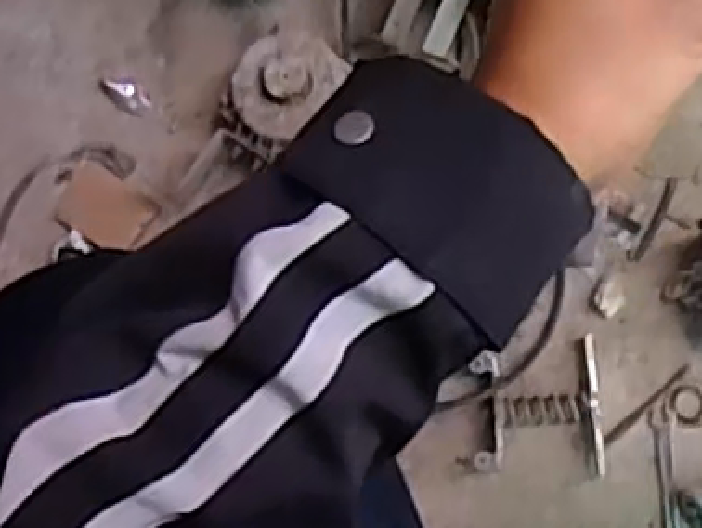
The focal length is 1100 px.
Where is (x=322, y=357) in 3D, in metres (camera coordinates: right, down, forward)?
(-0.007, 0.024, 0.280)

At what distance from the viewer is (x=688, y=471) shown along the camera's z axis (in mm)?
760

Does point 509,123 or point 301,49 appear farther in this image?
point 301,49

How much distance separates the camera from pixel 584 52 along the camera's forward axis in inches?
11.02

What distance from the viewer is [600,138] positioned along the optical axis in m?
0.28

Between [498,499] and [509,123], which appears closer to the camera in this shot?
[509,123]

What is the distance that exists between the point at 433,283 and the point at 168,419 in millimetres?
77

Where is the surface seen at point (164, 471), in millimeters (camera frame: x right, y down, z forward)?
(-47, 52, 281)

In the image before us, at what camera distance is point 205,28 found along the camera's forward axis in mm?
816

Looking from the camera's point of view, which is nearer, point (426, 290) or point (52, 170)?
point (426, 290)

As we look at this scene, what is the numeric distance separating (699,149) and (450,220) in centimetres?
55.5

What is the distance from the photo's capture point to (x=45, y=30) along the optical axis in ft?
2.73

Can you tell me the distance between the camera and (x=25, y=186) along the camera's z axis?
812mm

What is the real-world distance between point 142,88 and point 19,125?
96 mm

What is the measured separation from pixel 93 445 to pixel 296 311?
0.199ft

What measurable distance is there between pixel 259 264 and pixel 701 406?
0.57m

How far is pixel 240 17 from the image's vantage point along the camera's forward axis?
81.0 cm

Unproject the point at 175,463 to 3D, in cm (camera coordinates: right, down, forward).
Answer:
(-4.4, 5.0, 28.1)

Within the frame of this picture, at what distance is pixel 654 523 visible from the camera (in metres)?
0.76

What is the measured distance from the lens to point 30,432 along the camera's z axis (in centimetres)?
27.5
